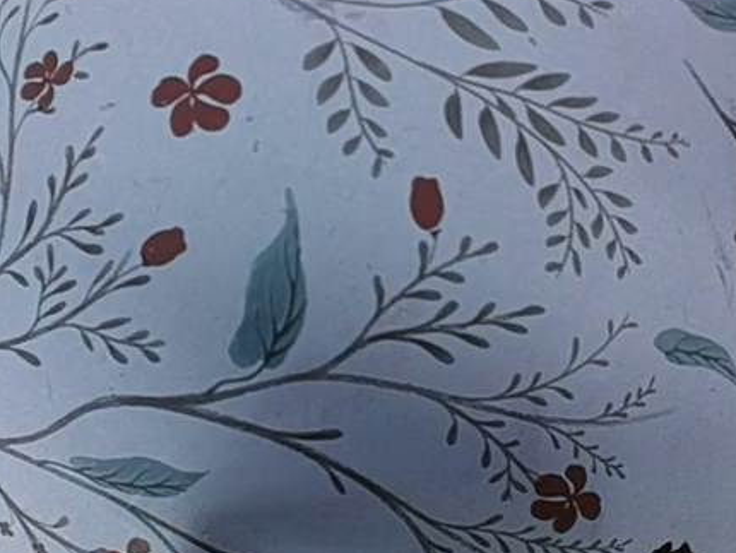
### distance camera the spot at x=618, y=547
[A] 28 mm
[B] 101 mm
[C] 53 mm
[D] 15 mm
B

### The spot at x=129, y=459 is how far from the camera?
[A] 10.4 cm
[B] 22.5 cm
A

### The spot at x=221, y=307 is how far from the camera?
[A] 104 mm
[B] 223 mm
A

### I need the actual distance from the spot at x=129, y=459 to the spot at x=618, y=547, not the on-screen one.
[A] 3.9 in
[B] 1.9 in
A

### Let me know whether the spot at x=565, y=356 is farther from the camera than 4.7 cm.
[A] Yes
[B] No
A

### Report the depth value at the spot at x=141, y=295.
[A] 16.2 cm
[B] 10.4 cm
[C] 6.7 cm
B

